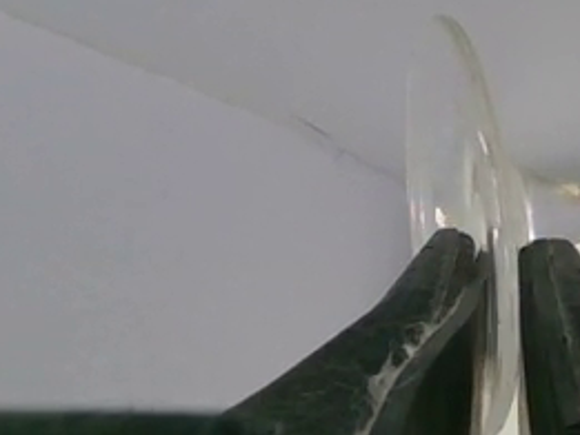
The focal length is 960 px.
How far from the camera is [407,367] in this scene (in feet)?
0.297

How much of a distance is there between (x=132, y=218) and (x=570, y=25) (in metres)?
0.448

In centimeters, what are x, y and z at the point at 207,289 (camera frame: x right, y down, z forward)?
(-6.5, 6.1, 87.3)

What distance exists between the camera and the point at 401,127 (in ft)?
2.642

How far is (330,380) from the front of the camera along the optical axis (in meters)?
0.089

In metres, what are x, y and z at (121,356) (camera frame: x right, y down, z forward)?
(-0.130, 0.111, 0.841)

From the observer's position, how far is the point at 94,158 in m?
0.843

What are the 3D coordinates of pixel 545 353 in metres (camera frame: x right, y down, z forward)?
(0.025, 0.014, 0.093)

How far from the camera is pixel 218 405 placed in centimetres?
87.1

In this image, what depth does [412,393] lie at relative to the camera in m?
0.084

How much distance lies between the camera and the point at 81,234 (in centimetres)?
83.5

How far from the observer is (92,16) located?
0.769 metres

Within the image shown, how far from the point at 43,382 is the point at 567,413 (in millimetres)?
774

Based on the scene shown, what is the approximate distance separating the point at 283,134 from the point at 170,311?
7.35 inches

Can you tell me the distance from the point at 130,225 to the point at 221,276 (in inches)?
3.52

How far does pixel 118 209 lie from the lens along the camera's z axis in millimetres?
848

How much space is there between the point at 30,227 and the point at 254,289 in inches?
7.56
